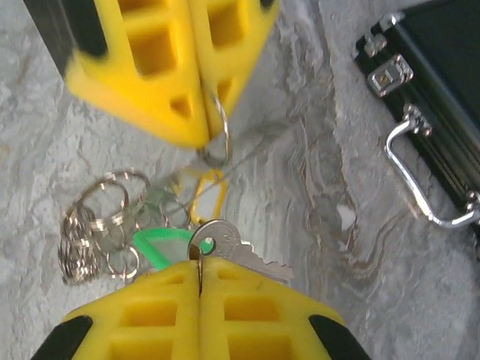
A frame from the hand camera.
Is the sign of range_to(the chrome handle @ x=406, y=173) minus range_to(the silver key @ x=241, y=254) positive or negative?
Answer:
positive
For a person facing the camera, which one is on their right, the chrome handle @ x=406, y=173 or the yellow tag @ x=209, y=197?
Answer:
the yellow tag
From the camera's view, would pushing the silver key @ x=241, y=254 on its right side make it slide toward the chrome handle @ x=406, y=173?
Answer:
no
